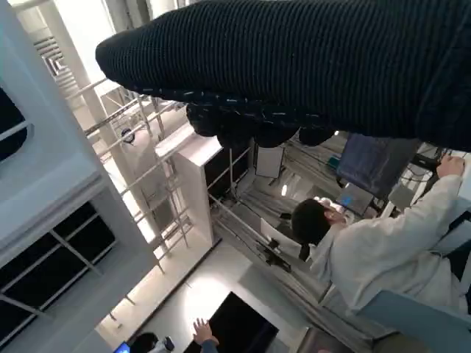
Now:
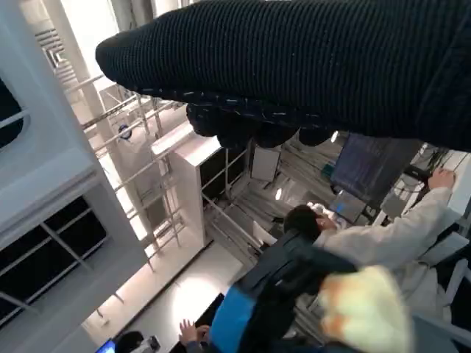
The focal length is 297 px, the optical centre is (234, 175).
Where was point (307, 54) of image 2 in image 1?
on the gripper
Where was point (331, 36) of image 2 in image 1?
on the gripper
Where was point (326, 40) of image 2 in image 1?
on the gripper
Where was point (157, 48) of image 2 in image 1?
on the gripper
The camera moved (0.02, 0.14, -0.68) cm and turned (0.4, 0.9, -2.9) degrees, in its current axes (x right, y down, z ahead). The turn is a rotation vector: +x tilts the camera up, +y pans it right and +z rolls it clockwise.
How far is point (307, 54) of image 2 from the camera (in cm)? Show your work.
Match in image 1: it moves with the camera, so can't triangulate
Estimated depth ≈ 6.2 cm
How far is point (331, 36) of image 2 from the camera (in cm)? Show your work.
Match in image 1: it moves with the camera, so can't triangulate
Estimated depth ≈ 6.0 cm
